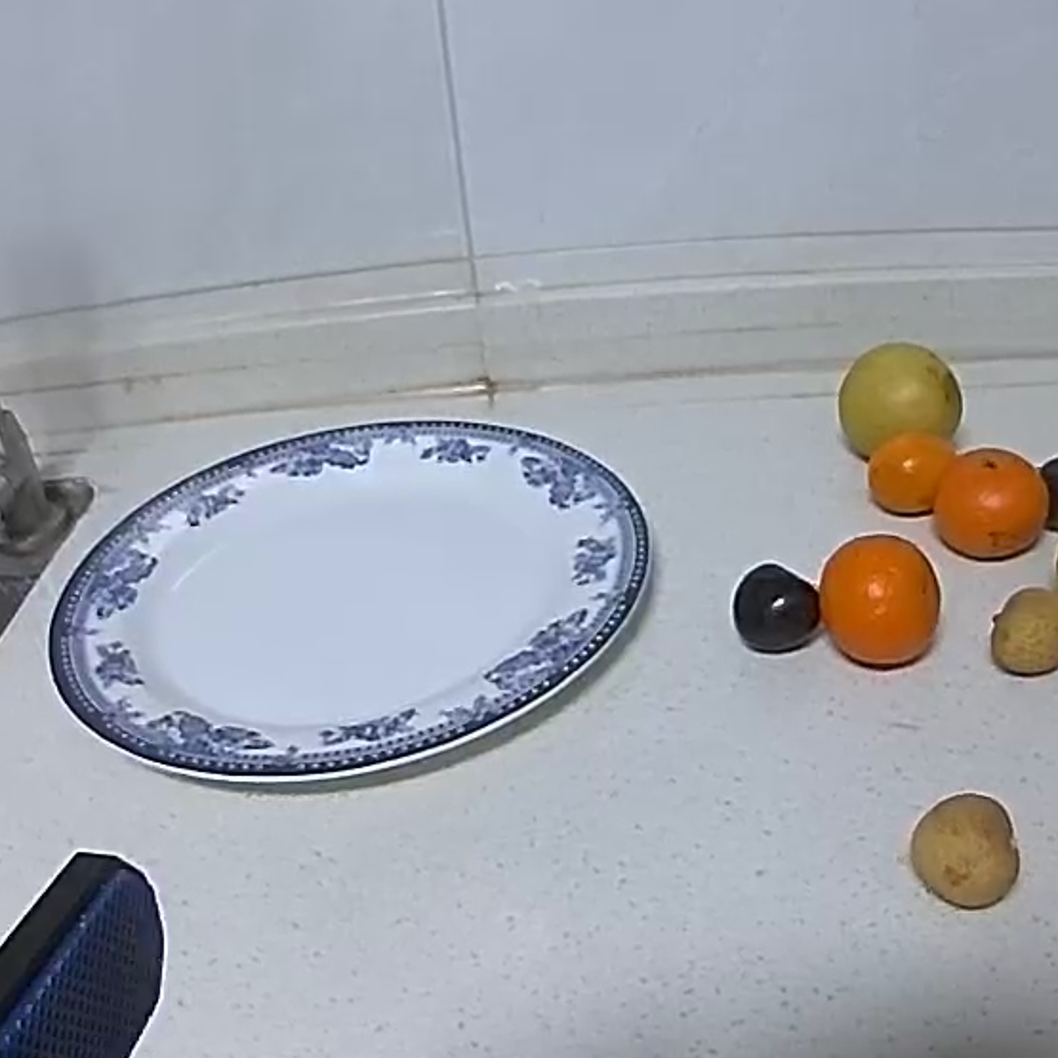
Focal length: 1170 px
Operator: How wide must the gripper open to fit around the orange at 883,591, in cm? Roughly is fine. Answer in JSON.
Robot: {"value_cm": 4}
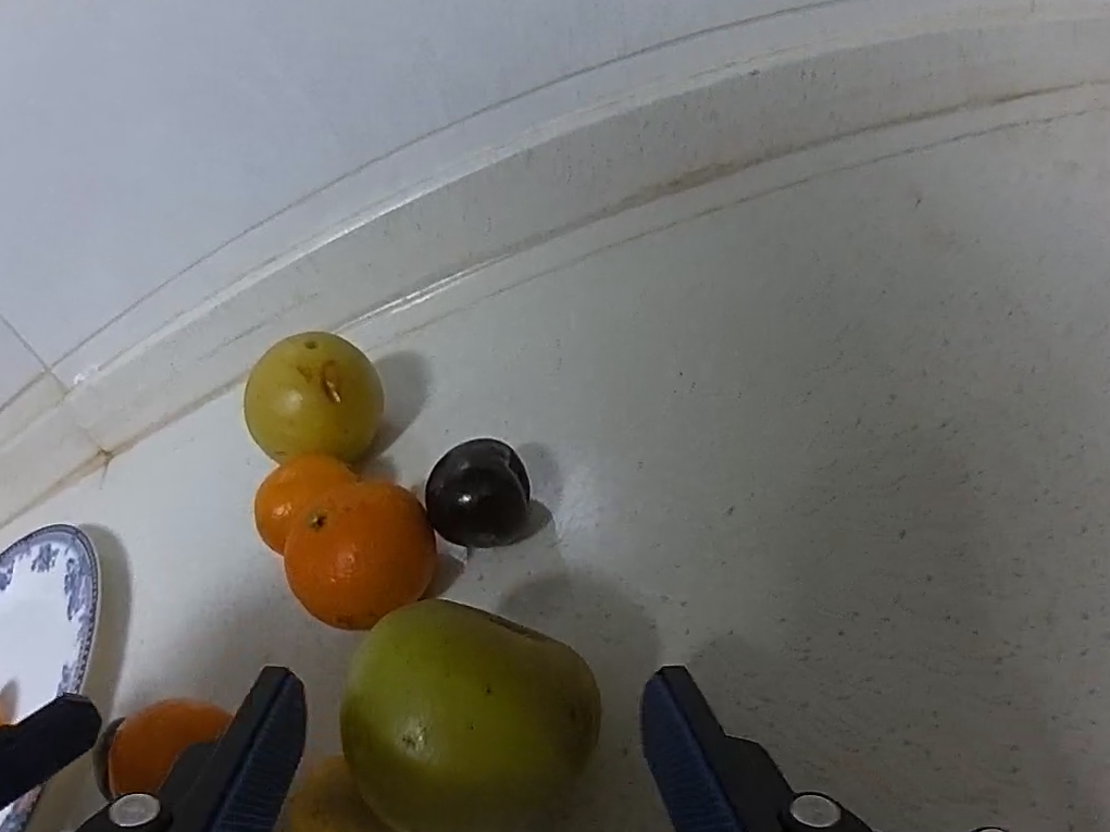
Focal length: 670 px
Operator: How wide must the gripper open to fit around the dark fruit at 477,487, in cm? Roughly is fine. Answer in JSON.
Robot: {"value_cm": 3}
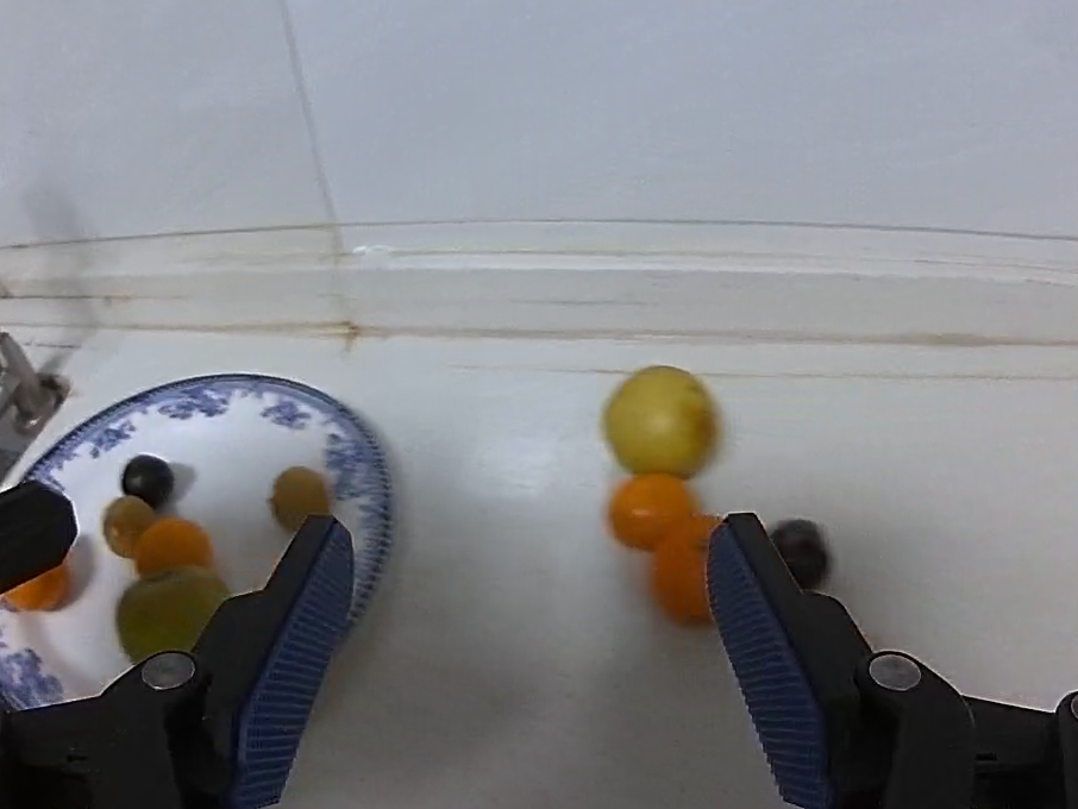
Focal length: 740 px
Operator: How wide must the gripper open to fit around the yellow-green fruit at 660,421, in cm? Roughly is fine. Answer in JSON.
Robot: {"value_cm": 5}
